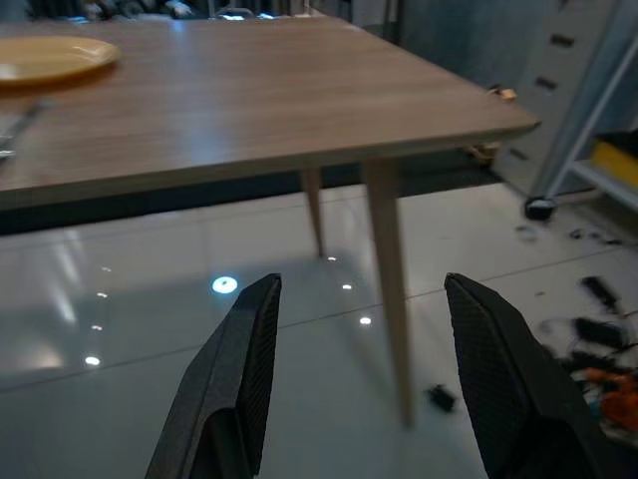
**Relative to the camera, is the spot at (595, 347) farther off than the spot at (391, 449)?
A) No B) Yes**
B)

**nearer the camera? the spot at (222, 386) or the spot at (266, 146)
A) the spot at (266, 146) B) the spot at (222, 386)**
B)

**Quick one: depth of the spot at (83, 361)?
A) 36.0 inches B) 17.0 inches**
A)

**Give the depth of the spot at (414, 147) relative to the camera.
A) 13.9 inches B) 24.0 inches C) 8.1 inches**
A)

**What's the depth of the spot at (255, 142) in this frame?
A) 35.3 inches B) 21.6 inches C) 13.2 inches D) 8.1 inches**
C)

